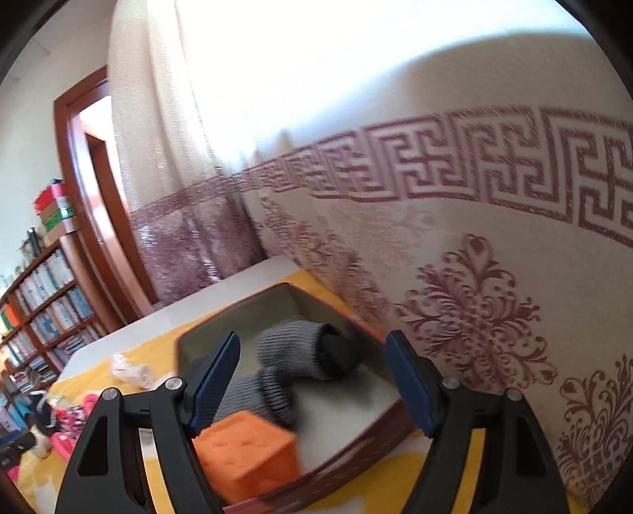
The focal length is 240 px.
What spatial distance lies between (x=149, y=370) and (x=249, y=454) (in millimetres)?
275

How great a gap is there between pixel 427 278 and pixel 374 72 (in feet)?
0.456

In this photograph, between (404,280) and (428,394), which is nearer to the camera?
(428,394)

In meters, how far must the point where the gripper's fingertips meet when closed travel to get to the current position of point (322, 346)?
0.078

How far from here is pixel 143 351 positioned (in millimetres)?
375

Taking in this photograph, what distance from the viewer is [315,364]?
0.647 ft

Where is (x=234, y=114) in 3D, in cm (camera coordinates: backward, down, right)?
(-40.7, -32.2, -16.1)

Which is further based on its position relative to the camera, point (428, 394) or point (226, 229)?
point (226, 229)

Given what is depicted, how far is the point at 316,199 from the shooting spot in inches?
8.63

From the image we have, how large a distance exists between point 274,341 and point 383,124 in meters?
0.203

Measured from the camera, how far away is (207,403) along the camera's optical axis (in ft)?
0.237

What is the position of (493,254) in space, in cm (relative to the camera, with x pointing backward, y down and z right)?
(-10.7, -0.8, 10.1)

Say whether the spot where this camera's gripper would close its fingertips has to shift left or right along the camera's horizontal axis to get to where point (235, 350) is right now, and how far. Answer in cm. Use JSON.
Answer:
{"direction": "left", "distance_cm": 3.8}

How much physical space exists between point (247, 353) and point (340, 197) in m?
0.231

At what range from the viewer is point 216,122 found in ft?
1.604

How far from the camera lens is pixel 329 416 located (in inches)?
7.38

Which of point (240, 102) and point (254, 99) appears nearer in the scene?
point (254, 99)

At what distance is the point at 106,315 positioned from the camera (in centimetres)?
108.1

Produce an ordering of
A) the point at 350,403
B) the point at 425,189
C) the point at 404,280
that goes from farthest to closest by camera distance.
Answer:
1. the point at 350,403
2. the point at 404,280
3. the point at 425,189

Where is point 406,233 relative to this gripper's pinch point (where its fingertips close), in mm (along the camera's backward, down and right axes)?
(-20, -60, 61)

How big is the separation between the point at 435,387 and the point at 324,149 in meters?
0.163

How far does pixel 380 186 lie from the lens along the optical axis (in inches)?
5.55

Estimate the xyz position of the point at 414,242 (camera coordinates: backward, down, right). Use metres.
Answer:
(-0.150, -0.018, 0.067)

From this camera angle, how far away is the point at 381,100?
0.358 feet

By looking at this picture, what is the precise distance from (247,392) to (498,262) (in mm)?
207

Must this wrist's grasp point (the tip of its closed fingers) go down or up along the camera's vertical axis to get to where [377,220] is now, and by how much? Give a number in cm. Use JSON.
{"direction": "up", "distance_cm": 7.0}

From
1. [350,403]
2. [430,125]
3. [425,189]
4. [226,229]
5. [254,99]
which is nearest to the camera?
[430,125]
